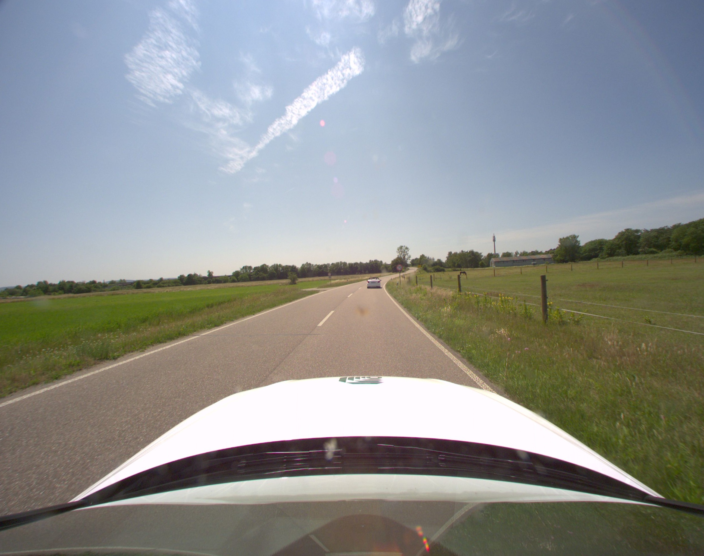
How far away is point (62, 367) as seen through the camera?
4665 millimetres

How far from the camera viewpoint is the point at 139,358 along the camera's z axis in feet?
17.6

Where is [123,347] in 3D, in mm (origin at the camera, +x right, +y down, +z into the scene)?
(-5333, 1589, 6014)

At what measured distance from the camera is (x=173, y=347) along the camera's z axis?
6.19 m

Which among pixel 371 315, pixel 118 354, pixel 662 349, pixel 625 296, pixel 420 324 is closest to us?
pixel 662 349

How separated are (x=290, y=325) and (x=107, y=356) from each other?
4.40m

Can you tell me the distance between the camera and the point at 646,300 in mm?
11822

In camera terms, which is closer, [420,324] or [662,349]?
[662,349]

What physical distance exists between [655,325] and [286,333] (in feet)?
32.5

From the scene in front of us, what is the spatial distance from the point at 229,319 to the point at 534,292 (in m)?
18.7

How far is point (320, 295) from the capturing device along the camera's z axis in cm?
2287

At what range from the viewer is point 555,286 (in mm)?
21726

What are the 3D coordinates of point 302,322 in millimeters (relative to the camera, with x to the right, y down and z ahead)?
(-1883, 1596, 9211)

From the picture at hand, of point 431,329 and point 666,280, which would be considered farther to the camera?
point 666,280

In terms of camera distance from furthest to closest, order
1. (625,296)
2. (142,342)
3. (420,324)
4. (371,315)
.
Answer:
(625,296) > (371,315) > (420,324) > (142,342)

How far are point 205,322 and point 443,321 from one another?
779cm

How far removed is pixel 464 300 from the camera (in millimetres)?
12252

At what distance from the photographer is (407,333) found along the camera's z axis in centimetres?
710

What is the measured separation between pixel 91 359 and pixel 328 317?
21.7 ft

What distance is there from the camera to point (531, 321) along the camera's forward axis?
6.96 m

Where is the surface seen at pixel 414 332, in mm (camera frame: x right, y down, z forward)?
(1590, 1540, 7336)

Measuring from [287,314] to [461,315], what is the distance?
7089 millimetres

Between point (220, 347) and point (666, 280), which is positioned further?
point (666, 280)
